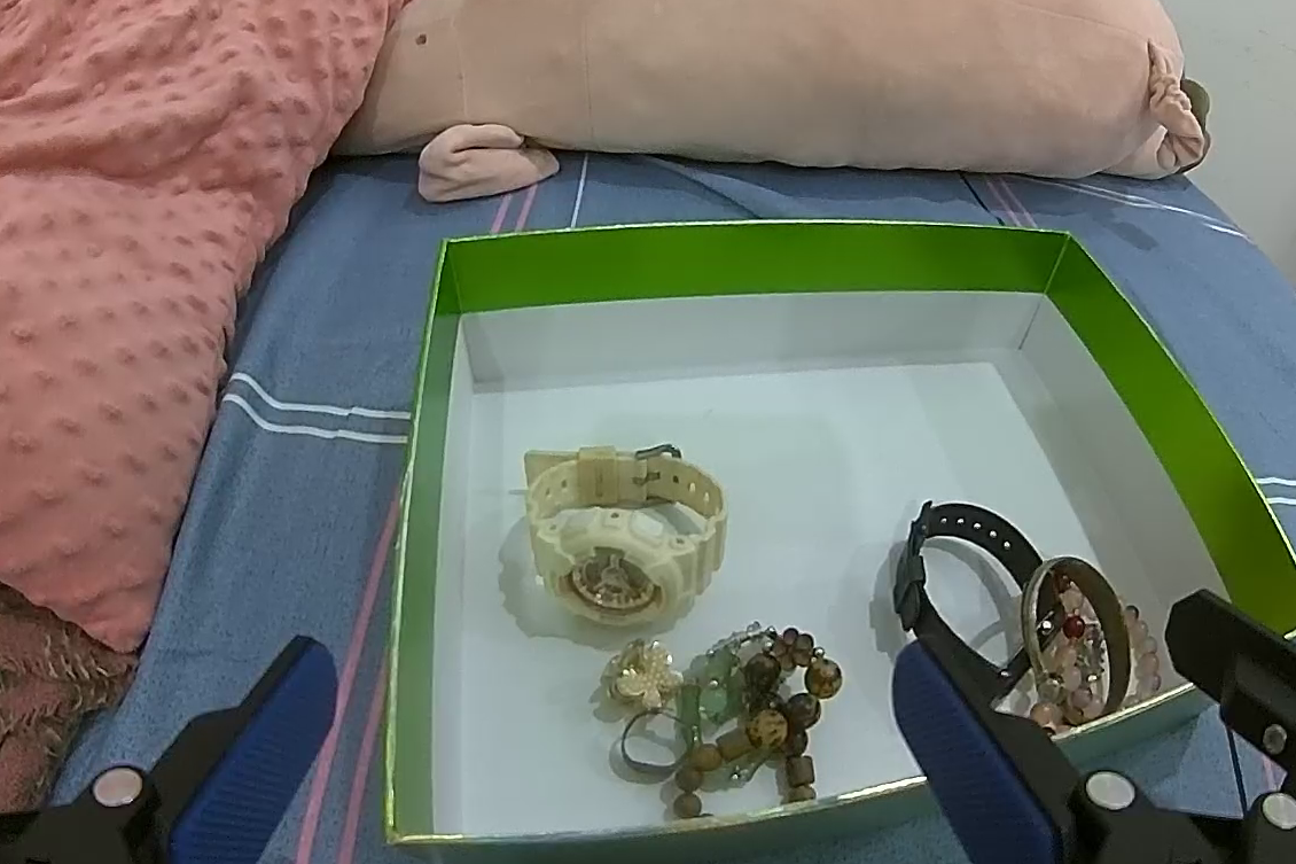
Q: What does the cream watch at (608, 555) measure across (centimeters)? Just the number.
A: 5.8
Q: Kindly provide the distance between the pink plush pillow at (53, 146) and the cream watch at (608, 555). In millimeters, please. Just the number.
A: 310
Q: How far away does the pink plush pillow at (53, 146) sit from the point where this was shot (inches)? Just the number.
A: 9.0
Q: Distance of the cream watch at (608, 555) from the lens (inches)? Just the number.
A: 8.0
